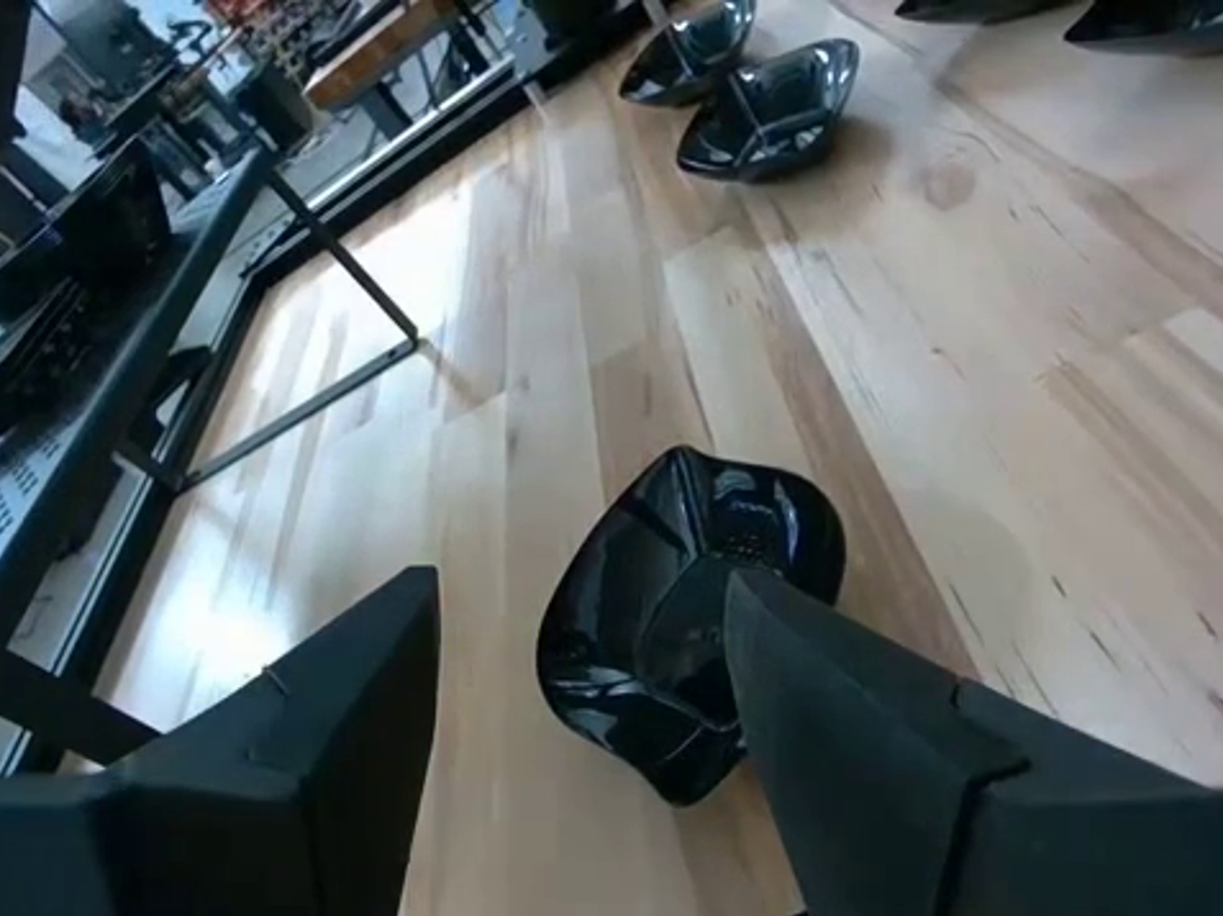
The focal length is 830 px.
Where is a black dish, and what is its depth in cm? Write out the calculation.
Position in the image: (690, 617)
Endpoints: (605, 747), (769, 468)
Size in the image = sqrt((769 - 605)**2 + (747 - 468)**2) = 324 px
Real size ~ 8.8 cm
Distance from the camera = focal length * real size / size in the image = 830 * 8.8 / 324 = 22.5 cm
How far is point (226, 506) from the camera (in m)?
0.510
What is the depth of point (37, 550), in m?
0.216
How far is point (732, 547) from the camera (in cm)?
24.0
